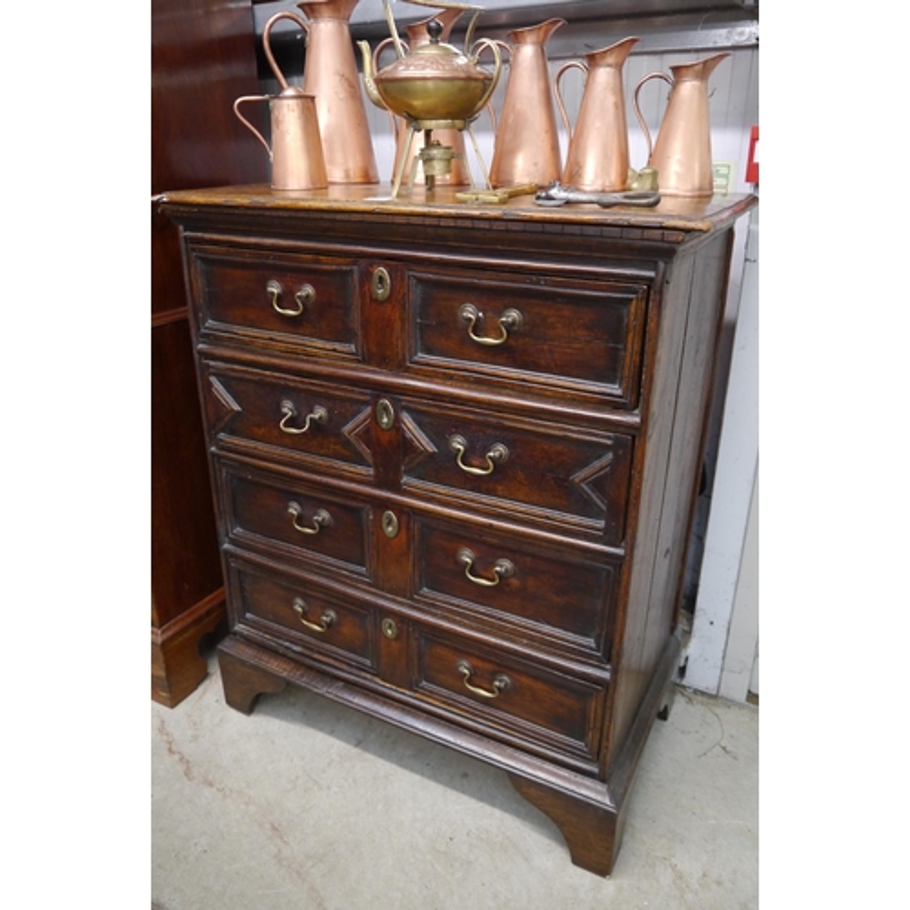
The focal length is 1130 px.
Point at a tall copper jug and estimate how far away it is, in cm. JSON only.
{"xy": [439, 133], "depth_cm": 181.5}
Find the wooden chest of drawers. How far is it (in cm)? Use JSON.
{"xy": [459, 465], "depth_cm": 165.5}
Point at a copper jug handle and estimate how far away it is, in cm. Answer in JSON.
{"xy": [637, 108], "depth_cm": 176.9}
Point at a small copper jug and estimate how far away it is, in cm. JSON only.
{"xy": [528, 113], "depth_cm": 171.3}
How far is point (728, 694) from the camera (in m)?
2.166
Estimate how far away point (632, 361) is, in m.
1.494
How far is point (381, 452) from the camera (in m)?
1.733
